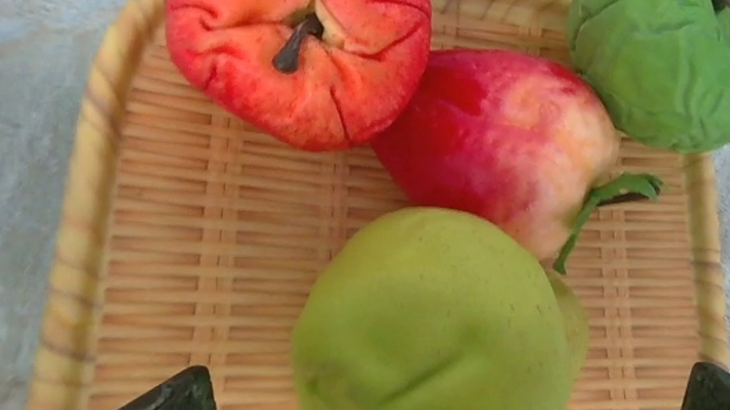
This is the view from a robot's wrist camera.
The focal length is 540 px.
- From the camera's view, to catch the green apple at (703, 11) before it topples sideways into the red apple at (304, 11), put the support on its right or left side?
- left
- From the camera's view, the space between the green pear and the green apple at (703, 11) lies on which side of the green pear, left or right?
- right
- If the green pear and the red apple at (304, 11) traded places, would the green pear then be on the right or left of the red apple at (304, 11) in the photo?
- left
